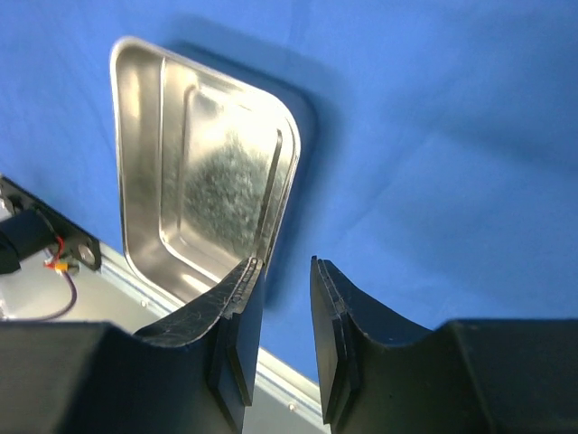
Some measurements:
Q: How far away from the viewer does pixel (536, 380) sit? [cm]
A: It's roughly 3.0cm from the lens.
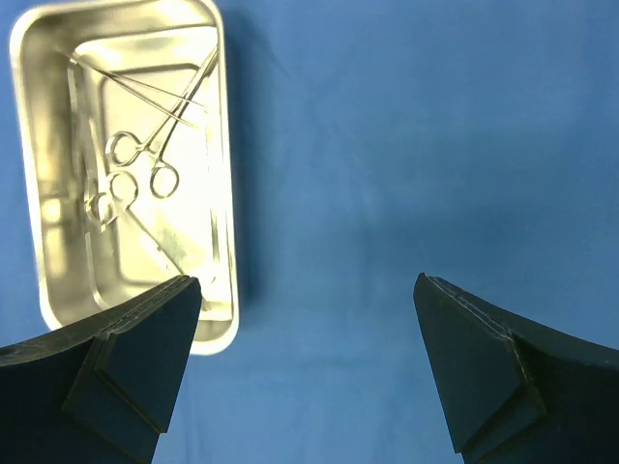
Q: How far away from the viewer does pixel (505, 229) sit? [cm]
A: It's roughly 24.9cm from the lens.
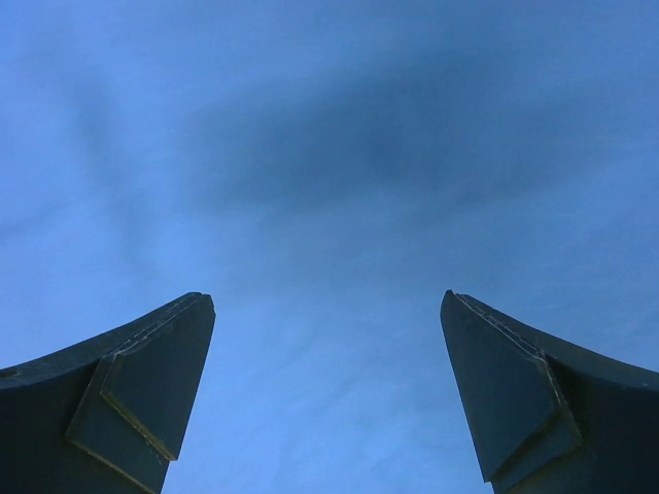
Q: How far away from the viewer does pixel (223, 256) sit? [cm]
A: It's roughly 19.4cm from the lens.
